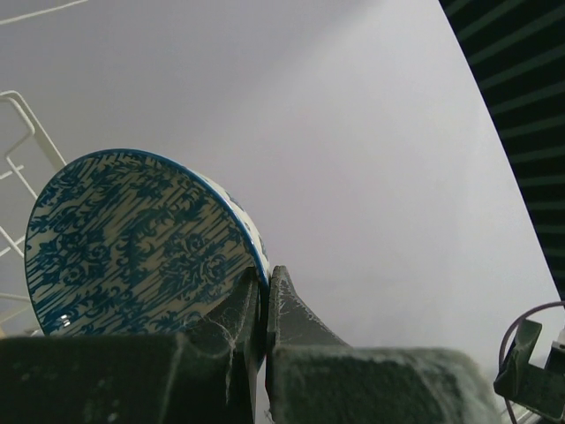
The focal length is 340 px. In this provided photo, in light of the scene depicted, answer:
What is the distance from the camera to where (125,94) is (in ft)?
1.787

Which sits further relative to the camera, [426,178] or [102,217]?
[426,178]

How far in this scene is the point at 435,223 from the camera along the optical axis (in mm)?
693

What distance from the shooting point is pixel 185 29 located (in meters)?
0.574

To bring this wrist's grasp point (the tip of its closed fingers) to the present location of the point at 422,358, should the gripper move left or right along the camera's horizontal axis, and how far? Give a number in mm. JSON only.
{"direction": "right", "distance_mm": 21}

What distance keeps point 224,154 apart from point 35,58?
0.312 m

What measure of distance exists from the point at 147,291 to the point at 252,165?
1.461ft

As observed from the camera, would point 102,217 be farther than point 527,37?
No

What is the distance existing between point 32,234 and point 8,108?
47.8 centimetres

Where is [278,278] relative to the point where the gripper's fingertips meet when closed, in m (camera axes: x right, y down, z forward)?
(0.005, -0.002, -0.026)

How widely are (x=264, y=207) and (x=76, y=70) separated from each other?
36.4cm

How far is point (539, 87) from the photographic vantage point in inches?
67.15

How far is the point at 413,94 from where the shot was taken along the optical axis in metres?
0.687

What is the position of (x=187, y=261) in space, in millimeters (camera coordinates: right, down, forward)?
(-46, 22, 159)

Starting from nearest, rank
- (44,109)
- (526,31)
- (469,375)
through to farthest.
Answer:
(469,375) → (44,109) → (526,31)

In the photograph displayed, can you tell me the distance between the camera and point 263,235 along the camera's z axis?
59.7cm

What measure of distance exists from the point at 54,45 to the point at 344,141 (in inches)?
19.53

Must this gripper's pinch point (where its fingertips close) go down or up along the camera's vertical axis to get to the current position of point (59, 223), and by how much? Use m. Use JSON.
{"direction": "up", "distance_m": 0.021}

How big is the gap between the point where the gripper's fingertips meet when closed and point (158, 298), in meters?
0.059

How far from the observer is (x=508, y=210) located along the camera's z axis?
747 millimetres

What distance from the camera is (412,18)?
0.694 metres

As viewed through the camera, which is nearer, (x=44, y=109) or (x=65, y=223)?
(x=65, y=223)

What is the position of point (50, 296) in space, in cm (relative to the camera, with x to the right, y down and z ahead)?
(-11.3, 3.9, 16.3)

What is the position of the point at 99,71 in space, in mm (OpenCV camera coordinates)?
(-296, -227, 536)

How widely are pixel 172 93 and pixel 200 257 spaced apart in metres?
0.486

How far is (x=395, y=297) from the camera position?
26.19 inches

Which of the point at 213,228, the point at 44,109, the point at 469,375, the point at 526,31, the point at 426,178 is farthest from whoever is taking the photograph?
the point at 526,31
